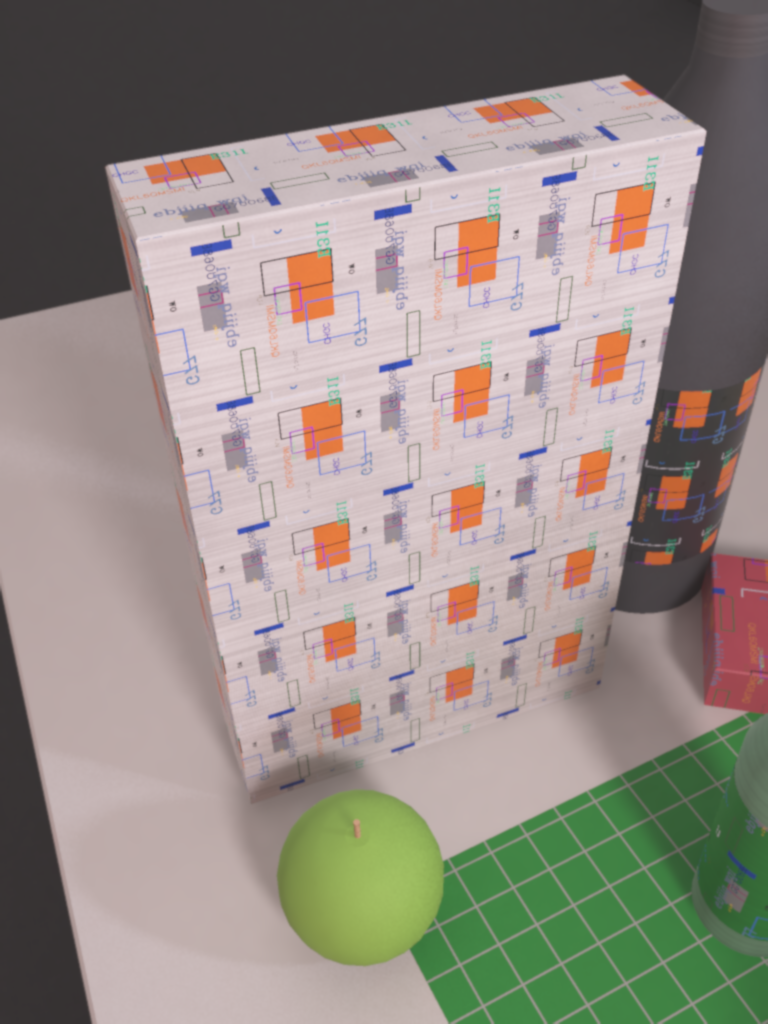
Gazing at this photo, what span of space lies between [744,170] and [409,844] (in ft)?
1.00

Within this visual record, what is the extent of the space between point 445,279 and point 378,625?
0.17 m

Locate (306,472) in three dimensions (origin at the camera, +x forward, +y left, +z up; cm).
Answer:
(37.9, 2.8, 1.4)

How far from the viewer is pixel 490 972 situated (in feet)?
1.45

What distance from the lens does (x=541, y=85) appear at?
8.933 ft

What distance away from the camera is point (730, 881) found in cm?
42.2

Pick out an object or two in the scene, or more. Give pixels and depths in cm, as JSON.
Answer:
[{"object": "box", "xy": [409, 405], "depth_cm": 37.6}]

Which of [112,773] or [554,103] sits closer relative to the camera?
[554,103]

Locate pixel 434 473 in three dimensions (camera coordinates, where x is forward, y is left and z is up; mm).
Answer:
(403, -20, 15)

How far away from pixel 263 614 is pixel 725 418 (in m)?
0.24

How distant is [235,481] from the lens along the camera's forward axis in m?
0.37

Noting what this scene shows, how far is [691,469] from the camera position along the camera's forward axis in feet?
1.69

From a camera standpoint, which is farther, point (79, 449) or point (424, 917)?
point (79, 449)

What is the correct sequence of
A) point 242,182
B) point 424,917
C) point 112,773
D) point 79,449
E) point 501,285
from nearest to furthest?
1. point 242,182
2. point 501,285
3. point 424,917
4. point 112,773
5. point 79,449

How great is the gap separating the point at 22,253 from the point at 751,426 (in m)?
1.80

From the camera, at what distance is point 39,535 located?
2.119ft

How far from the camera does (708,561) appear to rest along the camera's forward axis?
0.58 metres

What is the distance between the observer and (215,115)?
2629 mm
